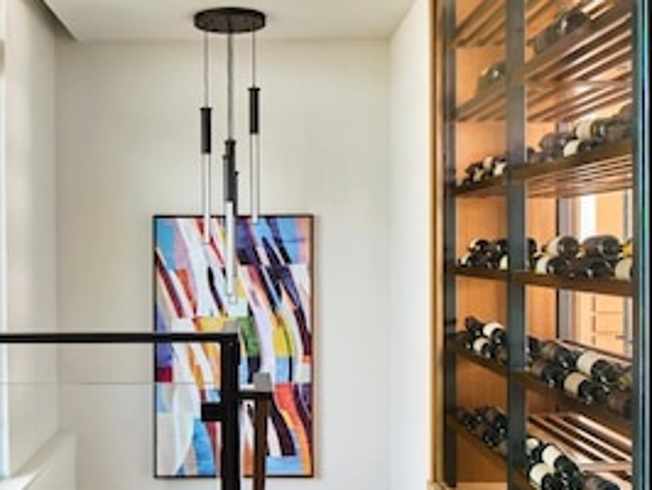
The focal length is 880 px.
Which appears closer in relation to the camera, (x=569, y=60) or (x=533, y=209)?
(x=569, y=60)

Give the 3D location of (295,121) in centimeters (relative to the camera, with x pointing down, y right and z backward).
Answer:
(-72, -19, -508)

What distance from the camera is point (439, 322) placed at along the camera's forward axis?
392 centimetres

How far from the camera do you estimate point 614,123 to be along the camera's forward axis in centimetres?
223

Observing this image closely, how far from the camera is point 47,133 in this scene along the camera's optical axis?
477 centimetres

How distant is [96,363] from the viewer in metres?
2.77

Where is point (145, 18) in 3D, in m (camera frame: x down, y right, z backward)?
(-1.17, -0.93, -4.42)

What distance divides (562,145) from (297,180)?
8.42 feet

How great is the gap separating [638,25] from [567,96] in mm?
732

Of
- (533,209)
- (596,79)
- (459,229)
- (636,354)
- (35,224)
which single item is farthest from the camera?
(35,224)

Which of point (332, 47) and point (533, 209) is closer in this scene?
point (533, 209)

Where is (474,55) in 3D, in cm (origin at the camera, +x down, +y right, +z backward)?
(-79, 60, -366)

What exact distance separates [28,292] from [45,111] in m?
1.06

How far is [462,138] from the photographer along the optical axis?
12.3ft

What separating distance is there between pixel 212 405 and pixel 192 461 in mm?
134

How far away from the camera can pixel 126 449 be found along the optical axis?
2.23m

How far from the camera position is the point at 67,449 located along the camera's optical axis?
7.11ft

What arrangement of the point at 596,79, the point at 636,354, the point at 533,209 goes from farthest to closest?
the point at 533,209 → the point at 596,79 → the point at 636,354

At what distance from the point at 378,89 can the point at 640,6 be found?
3195 mm

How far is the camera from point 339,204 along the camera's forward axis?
5114mm

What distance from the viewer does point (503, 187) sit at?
3.21m

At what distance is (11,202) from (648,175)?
9.78 feet

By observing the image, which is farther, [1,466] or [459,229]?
[459,229]
